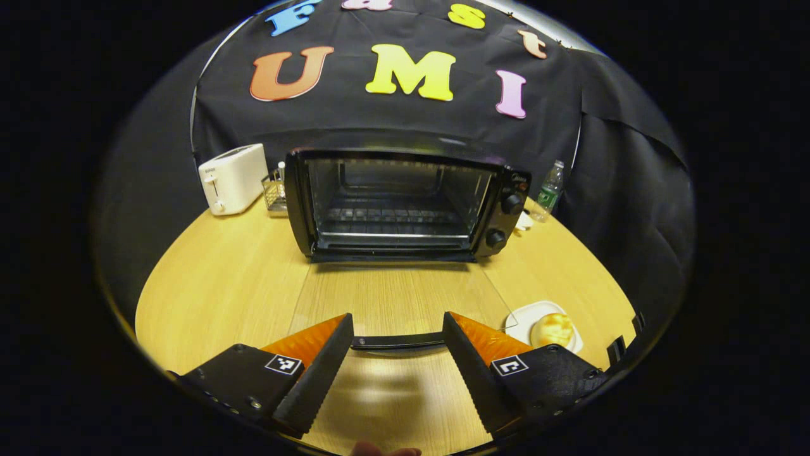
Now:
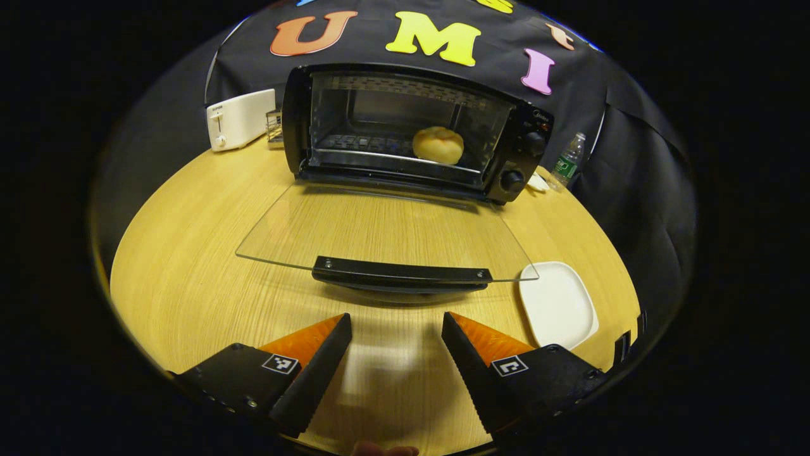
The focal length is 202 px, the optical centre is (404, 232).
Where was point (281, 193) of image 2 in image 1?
[298, 271]
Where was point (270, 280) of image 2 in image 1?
hidden
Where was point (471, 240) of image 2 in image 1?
[464, 299]
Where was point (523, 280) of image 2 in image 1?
[506, 327]
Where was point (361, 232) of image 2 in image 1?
[375, 306]
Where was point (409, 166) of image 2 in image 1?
[405, 240]
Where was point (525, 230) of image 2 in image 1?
[510, 274]
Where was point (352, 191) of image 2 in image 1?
[359, 265]
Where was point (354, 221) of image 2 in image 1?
[367, 296]
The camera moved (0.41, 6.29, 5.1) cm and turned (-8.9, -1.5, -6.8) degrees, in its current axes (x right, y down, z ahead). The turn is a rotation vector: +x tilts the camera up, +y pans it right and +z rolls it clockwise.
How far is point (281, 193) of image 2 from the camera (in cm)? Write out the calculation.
In image 1: (298, 271)
Lens distortion: too large to triangulate
Depth by eye ≈ 23.2 cm
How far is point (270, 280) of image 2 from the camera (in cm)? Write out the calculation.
In image 1: hidden, so can't triangulate
Depth by eye ≈ 14.3 cm
